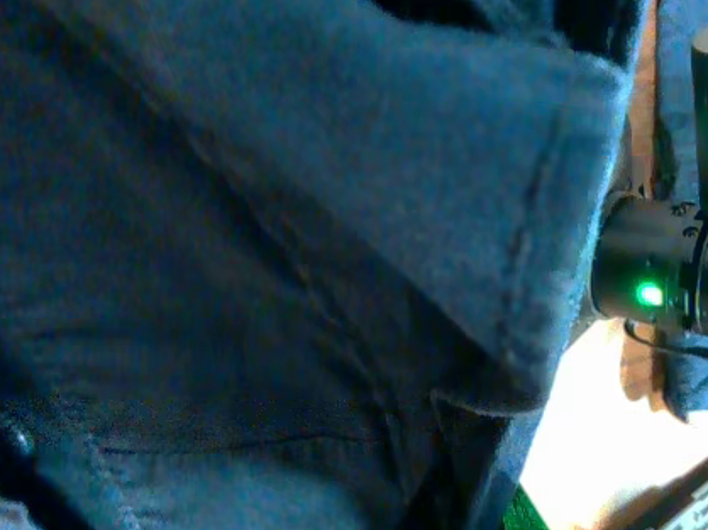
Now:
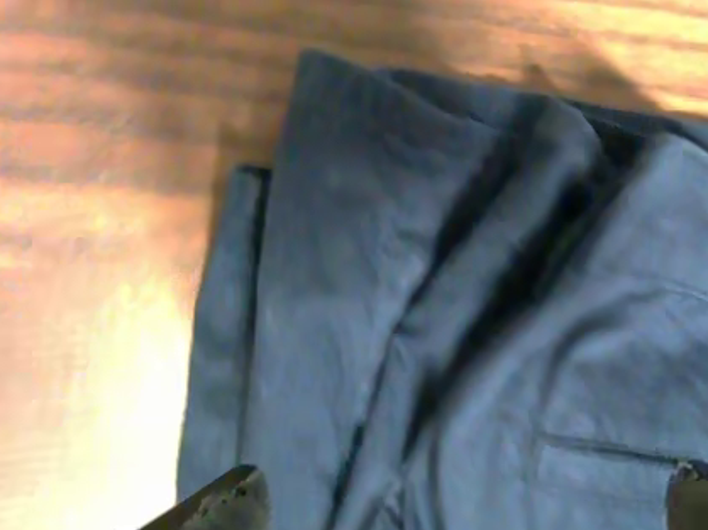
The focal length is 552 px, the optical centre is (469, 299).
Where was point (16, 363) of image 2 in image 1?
out of view
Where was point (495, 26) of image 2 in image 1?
out of view
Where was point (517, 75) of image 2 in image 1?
out of view
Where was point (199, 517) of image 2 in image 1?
on the gripper
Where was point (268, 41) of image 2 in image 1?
out of view
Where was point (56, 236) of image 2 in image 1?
out of view
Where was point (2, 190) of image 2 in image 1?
out of view
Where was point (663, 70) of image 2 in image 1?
out of view
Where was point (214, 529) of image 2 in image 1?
on the gripper
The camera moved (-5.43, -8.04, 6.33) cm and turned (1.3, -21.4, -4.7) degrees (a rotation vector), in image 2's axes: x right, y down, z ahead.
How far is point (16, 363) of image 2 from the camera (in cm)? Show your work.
Same point in image 1: out of view, so can't triangulate
Estimated depth ~ 14.7 cm
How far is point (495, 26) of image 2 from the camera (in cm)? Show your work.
Same point in image 1: out of view, so can't triangulate
Estimated depth ~ 17.8 cm
